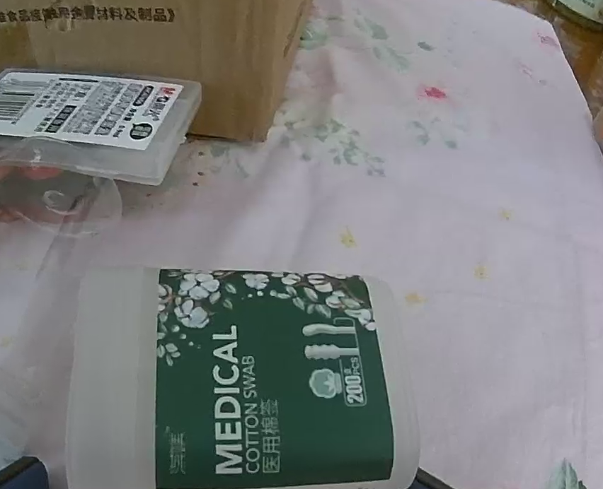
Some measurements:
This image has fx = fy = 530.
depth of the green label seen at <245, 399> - 11.1 cm.
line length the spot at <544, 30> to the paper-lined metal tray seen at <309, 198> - Can't see any paper-lined metal tray.
